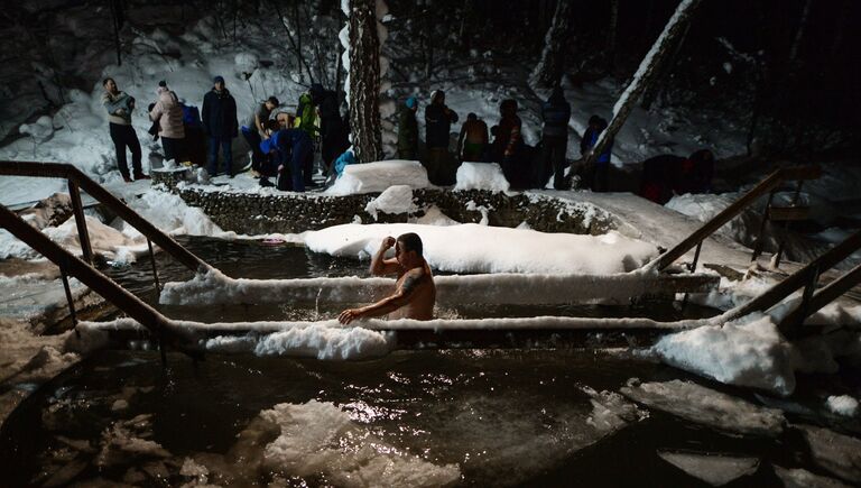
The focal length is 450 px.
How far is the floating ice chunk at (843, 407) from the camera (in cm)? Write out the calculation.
Opposite edges: (827, 398), (860, 409)
Actual span ≈ 25.2 cm
Span in the image = sqrt((860 - 827)^2 + (409 - 398)^2) = 35 px
Distance from the camera = focal length * actual span / span in the image = 450 * 25.2 / 35 = 324.0 cm
